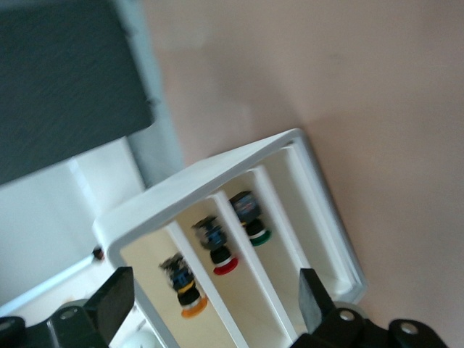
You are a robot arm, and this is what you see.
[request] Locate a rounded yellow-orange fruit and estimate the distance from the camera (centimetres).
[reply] Not found
